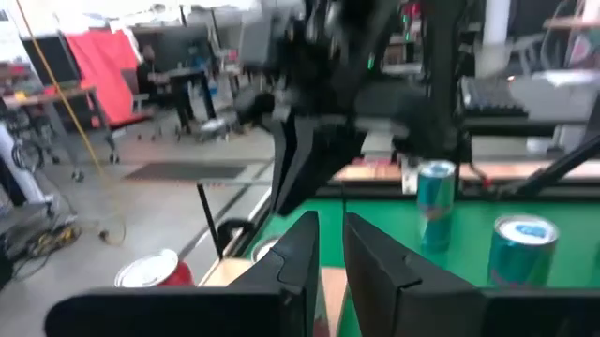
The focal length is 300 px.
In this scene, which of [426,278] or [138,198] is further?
[138,198]

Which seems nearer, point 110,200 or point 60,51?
point 110,200

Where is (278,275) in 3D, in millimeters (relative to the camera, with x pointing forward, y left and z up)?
(61, 5, -21)

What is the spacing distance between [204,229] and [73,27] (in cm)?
434.6

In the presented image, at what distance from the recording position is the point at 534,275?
297mm

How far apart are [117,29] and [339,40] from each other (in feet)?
18.477

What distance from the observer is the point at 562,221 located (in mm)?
502

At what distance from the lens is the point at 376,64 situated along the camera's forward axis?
238 mm

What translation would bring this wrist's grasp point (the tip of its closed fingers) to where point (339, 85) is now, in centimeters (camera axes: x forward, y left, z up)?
(10.9, -1.7, 8.1)

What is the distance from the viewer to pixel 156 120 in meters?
5.377

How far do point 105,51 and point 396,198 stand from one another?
5320 mm

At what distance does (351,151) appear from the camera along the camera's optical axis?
0.754 feet

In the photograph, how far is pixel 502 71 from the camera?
351.4 cm

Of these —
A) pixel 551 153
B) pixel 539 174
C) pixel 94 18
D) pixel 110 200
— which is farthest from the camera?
pixel 94 18

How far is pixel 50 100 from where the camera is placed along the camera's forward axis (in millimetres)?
3129

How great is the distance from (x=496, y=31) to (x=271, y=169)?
10.258 ft

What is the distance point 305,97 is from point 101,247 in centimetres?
249.4

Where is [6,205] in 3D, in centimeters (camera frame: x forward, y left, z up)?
(264.9, 261.3, -30.2)

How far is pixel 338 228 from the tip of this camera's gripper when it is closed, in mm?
478

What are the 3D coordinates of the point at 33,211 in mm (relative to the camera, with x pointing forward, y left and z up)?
(2588, 2323, -344)

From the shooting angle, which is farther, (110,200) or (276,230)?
(110,200)

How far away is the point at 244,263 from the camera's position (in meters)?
0.455

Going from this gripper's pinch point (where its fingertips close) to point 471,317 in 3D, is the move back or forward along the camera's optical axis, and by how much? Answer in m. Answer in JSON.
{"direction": "back", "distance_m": 0.071}

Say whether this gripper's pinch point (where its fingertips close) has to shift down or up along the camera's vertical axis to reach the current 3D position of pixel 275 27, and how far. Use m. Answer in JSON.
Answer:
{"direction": "up", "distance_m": 0.108}

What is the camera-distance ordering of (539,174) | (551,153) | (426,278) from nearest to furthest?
(426,278) → (539,174) → (551,153)

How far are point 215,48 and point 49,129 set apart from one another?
7.347ft

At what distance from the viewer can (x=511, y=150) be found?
269.6 centimetres
